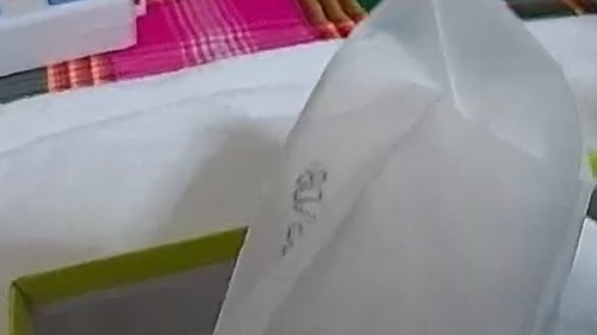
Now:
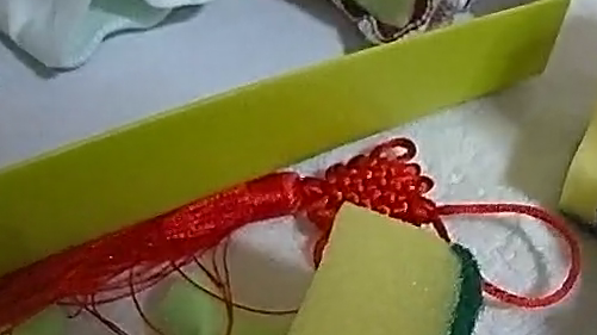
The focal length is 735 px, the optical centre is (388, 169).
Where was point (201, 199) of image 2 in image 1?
out of view
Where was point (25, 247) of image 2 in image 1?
out of view
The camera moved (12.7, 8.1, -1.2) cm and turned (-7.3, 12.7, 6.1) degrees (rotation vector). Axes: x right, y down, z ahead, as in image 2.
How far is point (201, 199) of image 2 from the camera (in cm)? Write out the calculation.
Match in image 1: out of view, so can't triangulate
Estimated depth ≈ 17.7 cm
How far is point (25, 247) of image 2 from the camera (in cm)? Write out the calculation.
Match in image 1: out of view, so can't triangulate
Estimated depth ≈ 14.8 cm
